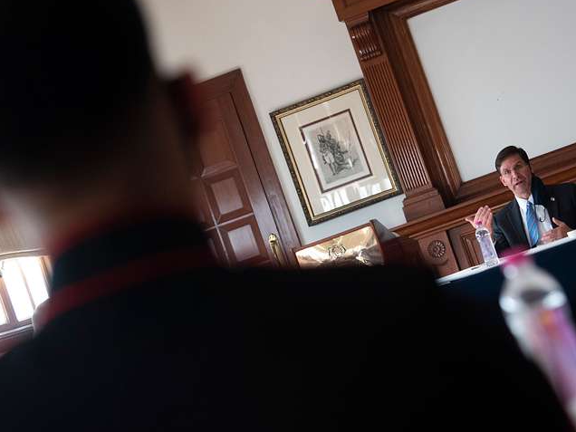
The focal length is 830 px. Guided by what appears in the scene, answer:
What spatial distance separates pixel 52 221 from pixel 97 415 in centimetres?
15

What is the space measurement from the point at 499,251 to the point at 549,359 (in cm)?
351

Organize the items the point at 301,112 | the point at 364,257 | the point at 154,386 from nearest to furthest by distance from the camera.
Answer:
the point at 154,386 < the point at 364,257 < the point at 301,112

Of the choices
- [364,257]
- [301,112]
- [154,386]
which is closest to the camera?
[154,386]

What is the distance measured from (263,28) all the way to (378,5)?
96 centimetres

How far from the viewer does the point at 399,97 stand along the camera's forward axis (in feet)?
18.7

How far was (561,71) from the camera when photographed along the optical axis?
5.67m

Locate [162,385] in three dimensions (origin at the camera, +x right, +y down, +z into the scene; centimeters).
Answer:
(-8, 11, 54)

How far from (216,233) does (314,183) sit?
2.71 feet

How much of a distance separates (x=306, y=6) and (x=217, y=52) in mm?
733

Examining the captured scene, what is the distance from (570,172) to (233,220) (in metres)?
2.42

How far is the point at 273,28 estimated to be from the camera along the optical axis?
6.06m

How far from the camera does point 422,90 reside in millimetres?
5794

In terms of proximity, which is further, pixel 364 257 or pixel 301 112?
pixel 301 112

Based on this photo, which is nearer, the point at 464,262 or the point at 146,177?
the point at 146,177

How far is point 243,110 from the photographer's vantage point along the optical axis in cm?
609

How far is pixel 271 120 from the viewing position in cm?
607

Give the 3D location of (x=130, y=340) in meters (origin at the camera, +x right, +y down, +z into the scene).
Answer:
(-0.10, 0.08, 0.55)

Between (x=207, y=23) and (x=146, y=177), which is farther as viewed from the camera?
(x=207, y=23)

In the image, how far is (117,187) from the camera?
61 cm

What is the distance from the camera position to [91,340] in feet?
1.83

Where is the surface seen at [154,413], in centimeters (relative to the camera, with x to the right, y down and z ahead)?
(-9, 13, 54)

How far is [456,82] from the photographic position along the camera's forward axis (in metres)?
5.78
